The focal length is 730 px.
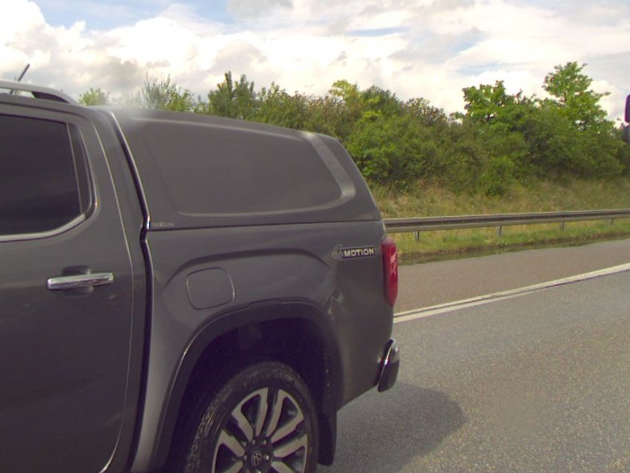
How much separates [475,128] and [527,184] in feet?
15.4

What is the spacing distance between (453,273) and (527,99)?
30656 mm

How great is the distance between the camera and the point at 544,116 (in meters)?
39.8

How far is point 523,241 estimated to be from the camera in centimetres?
1978

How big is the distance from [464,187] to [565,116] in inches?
448

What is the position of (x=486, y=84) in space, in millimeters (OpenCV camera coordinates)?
(9396, -8251, 42066)

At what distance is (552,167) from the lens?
138 feet

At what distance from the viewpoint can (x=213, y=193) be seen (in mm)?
2985

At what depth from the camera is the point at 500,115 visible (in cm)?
3981

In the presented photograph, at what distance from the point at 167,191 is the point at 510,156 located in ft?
108

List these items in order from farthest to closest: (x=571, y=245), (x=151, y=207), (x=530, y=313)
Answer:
(x=571, y=245), (x=530, y=313), (x=151, y=207)

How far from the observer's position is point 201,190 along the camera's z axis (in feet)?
9.73

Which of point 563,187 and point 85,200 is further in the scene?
point 563,187

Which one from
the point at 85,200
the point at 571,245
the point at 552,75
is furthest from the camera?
the point at 552,75

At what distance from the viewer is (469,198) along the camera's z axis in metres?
31.5

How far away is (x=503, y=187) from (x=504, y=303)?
84.8ft

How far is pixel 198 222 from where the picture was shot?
2858 mm

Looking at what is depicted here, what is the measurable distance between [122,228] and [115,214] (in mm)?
55

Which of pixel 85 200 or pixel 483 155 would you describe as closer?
pixel 85 200

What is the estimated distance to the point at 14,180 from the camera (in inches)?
90.6

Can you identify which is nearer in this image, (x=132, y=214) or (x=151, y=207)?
(x=132, y=214)

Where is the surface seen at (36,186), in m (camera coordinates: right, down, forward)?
(-0.96, -0.16, 2.38)

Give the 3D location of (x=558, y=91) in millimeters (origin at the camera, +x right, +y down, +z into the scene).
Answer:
(15134, -8960, 48426)
